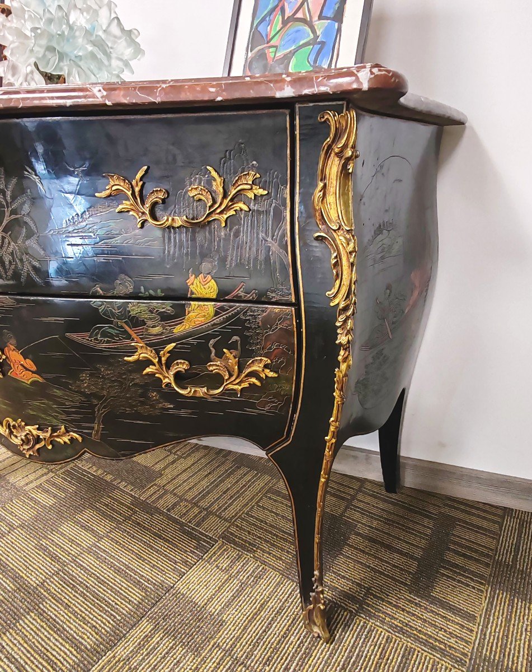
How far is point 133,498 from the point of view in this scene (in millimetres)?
1172

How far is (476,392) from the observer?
111 cm

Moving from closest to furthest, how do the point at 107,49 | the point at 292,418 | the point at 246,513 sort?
1. the point at 292,418
2. the point at 107,49
3. the point at 246,513

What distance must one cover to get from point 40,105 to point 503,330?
0.91 meters

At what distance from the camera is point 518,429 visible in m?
1.10

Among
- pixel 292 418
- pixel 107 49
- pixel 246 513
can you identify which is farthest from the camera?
pixel 246 513

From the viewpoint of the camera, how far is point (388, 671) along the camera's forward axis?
2.50 feet

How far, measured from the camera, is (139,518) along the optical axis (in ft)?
3.61

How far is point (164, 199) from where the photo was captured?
680 mm

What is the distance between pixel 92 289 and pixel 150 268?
0.33 feet

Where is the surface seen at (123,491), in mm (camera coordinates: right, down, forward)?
(-329, 360, 1196)

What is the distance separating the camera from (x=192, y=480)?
123 centimetres

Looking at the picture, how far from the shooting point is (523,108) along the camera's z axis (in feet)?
3.03

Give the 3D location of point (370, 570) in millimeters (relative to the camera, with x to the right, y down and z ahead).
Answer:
(190, 430, 947)

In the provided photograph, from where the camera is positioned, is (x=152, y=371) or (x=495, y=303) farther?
(x=495, y=303)

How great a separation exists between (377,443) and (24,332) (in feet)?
2.70

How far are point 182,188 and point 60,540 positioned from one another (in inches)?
30.2

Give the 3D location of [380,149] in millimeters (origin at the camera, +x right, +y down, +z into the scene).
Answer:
(152, -246, 684)

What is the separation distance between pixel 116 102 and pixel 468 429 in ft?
3.10

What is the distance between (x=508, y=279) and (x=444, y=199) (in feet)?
0.67

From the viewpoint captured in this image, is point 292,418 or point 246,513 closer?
point 292,418

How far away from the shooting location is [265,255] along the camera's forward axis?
666mm

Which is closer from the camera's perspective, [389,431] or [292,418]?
[292,418]
